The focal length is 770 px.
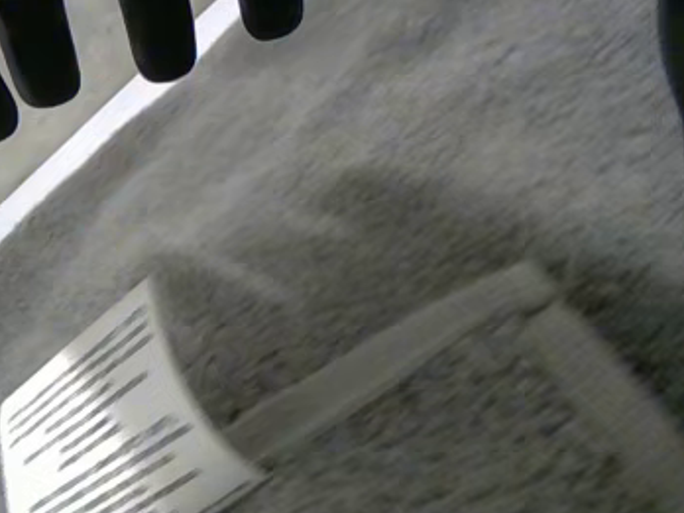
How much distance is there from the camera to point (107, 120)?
553 millimetres

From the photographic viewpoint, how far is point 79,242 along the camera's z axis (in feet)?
0.957

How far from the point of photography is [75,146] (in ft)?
1.804

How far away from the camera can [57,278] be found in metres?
0.281

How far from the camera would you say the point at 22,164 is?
22.08 inches

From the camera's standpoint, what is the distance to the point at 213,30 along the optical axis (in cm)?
54.6

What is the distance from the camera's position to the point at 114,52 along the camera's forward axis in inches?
22.97

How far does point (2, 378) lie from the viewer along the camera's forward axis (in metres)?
0.250
